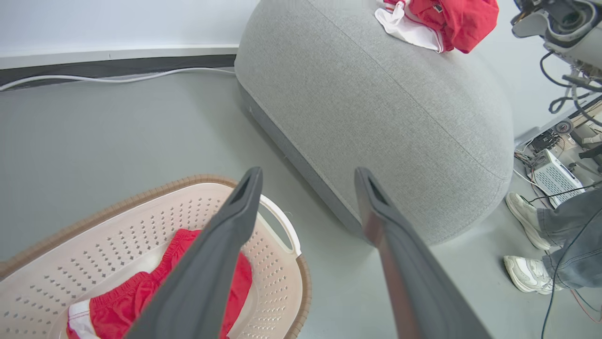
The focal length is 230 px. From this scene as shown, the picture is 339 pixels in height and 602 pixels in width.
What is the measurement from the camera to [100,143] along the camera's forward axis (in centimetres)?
35.2

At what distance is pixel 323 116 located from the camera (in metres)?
0.36

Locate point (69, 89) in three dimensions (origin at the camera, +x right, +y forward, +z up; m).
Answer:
(-0.389, 0.370, 0.124)

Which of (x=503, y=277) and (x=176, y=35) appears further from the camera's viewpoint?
(x=503, y=277)

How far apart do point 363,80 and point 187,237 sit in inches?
12.61

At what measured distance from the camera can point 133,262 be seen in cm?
28.2

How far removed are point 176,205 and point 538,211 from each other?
3.919 ft

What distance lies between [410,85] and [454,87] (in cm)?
8.0

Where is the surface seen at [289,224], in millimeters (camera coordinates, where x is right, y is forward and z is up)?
(-13, 271, -73)

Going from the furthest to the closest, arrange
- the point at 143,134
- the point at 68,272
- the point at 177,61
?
the point at 177,61 > the point at 143,134 > the point at 68,272

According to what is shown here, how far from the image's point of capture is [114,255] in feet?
0.82

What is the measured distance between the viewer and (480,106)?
33.8cm

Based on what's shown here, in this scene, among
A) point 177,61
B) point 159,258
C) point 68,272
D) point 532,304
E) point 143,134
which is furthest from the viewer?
point 532,304

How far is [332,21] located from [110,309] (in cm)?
45.2

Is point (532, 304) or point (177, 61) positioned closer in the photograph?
point (177, 61)

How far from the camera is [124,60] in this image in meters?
0.42

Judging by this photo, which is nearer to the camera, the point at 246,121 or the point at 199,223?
the point at 199,223

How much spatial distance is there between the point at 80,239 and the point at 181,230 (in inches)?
5.13

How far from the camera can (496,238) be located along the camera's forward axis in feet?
2.39

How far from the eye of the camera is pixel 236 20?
0.53 m

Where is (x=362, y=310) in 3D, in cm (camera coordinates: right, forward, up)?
(11.2, 40.3, -26.4)

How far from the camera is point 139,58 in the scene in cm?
44.1

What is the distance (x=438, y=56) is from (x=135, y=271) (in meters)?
0.53
